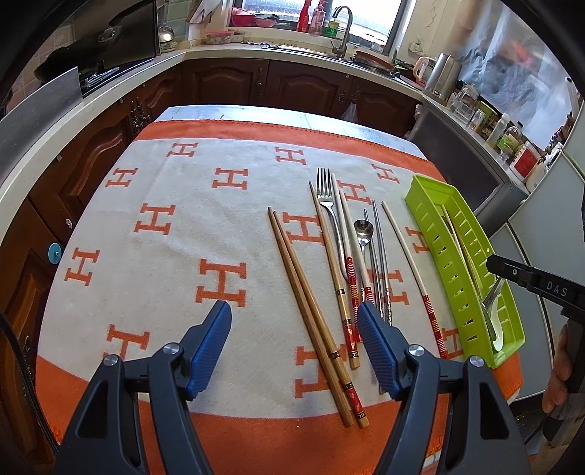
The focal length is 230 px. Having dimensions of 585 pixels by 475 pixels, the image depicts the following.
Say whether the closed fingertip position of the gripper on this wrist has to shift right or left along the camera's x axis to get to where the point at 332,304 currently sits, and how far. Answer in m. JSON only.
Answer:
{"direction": "right", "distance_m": 0.040}

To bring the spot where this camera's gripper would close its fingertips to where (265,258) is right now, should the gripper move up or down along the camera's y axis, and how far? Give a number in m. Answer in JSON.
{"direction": "up", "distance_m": 0.024}

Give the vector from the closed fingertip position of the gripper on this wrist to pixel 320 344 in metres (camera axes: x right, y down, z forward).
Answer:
(0.025, 0.046, 0.047)

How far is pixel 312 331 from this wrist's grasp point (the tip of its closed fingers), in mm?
68

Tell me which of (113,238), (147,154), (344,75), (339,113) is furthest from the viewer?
(339,113)

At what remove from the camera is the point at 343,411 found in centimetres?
14.6

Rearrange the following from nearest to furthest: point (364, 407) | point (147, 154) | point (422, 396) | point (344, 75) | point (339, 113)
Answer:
1. point (422, 396)
2. point (364, 407)
3. point (147, 154)
4. point (344, 75)
5. point (339, 113)

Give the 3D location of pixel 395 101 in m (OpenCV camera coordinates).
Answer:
(0.495, -0.692, 0.812)

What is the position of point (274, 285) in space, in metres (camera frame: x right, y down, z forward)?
(-0.016, 0.035, 0.208)

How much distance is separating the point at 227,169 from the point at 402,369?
0.301 metres

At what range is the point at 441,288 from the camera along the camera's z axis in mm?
243

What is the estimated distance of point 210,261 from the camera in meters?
0.209

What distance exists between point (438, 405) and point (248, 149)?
1.404 feet

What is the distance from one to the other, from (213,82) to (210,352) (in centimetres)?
100.4

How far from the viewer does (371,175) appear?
1.150ft

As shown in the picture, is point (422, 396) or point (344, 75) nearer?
point (422, 396)

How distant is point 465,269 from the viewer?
206 millimetres

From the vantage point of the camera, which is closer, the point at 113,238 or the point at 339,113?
the point at 113,238

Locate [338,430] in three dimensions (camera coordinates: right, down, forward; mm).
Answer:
(39, 153, 139)

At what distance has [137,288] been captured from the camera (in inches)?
6.94

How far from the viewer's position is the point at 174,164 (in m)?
0.282

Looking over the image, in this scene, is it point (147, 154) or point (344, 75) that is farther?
point (344, 75)

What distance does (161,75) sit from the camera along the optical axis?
0.476m

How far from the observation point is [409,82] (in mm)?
889

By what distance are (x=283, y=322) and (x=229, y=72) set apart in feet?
3.124

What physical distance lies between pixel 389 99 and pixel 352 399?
1.125 m

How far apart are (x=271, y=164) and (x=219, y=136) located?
121 mm
